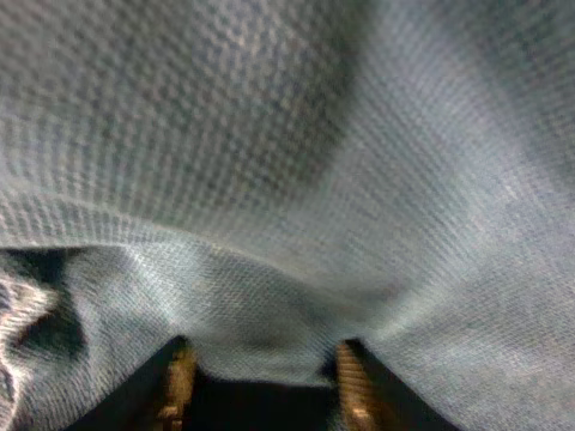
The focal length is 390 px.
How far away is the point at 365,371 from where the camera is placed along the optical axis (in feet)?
0.243

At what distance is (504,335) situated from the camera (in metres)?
0.098

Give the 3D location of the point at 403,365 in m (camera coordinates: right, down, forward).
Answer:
(0.030, 0.040, 0.104)

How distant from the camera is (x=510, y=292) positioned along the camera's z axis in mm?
92

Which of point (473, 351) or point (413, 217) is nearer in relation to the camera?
point (413, 217)

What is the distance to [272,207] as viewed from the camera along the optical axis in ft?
0.229

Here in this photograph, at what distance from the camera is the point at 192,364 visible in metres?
0.094

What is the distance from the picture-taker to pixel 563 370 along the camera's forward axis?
0.325 ft

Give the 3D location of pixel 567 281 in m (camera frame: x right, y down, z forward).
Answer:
(0.061, 0.015, 0.088)

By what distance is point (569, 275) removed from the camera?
8.7 cm

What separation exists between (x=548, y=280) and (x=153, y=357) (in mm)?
86

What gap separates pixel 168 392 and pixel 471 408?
0.272ft

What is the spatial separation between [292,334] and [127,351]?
0.133 feet

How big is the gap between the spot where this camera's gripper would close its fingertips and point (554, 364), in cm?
7.1

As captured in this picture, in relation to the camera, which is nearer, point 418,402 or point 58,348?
point 418,402

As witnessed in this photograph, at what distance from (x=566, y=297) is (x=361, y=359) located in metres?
0.050

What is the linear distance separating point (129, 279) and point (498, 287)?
0.085 m

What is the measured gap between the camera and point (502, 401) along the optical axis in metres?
0.106

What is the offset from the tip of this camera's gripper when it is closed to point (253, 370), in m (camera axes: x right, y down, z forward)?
(-0.003, 0.005, 0.004)

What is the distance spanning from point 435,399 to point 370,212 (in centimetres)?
6.6

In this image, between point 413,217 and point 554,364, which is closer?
point 413,217

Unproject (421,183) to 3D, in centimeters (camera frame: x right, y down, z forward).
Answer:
(2.5, -0.6, 7.5)

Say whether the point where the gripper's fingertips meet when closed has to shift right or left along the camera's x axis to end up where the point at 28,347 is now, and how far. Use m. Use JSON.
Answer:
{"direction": "left", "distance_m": 0.055}

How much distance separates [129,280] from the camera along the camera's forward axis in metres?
0.087
